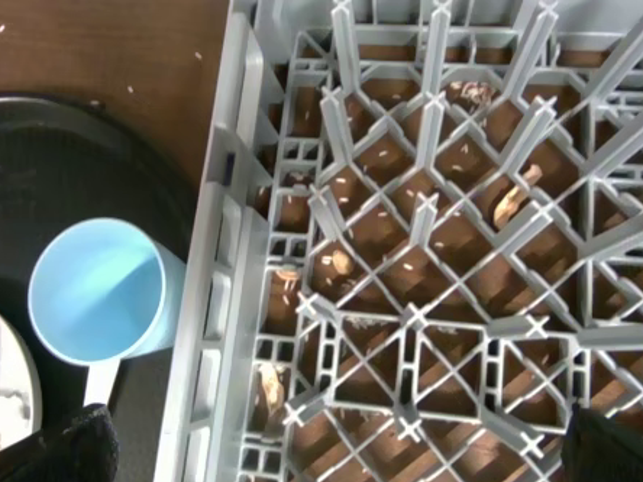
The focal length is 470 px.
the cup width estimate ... 0.08 meters
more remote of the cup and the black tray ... the black tray
